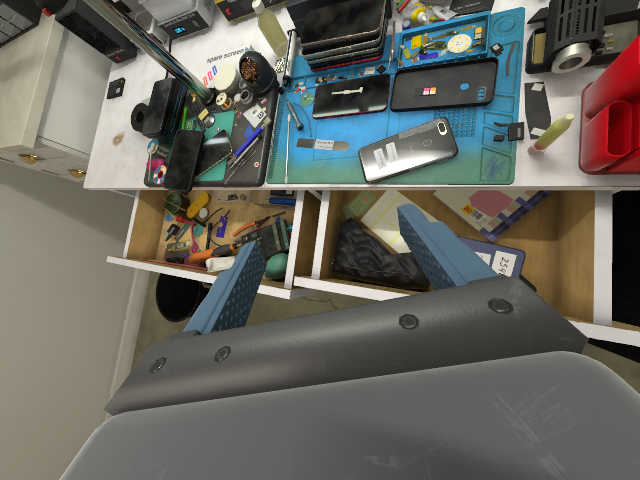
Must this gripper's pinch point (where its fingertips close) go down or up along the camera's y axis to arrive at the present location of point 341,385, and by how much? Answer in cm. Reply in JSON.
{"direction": "down", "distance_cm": 3.2}

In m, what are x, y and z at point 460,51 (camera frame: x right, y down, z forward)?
(0.242, -0.325, 0.395)

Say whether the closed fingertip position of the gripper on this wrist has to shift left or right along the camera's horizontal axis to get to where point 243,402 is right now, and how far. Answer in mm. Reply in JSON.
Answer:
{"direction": "left", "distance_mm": 22}

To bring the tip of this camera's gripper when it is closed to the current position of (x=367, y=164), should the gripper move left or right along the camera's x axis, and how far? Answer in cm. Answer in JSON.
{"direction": "right", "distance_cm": 8.3}

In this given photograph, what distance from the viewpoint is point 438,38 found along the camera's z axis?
0.415 m

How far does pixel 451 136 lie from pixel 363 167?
14.8 cm

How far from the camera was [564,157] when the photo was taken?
0.328m

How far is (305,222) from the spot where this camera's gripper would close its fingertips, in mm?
391

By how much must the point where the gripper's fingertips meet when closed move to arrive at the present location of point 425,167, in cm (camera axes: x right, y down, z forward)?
(17.6, -12.2, 24.1)

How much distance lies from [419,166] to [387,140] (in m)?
0.077

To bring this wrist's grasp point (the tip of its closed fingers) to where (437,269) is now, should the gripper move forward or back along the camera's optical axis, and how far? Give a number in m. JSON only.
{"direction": "back", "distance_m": 0.062}

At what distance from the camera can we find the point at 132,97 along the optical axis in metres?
0.765

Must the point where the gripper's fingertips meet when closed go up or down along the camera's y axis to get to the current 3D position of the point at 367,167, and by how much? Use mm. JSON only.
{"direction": "up", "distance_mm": 132}

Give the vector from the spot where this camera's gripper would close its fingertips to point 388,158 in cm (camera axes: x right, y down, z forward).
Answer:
(11.8, -14.4, 25.8)

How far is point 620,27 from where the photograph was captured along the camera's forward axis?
322 mm

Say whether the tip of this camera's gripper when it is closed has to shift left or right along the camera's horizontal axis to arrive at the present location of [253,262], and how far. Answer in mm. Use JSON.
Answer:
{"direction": "left", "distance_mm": 46}

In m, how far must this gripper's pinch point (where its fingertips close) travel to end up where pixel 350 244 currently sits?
0.369

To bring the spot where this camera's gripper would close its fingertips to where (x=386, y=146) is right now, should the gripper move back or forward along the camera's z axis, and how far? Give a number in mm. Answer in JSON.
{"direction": "forward", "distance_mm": 262}

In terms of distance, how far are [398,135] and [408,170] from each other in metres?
0.069

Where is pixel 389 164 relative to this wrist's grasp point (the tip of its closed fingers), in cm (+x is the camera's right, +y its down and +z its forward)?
(11.9, -13.2, 25.5)
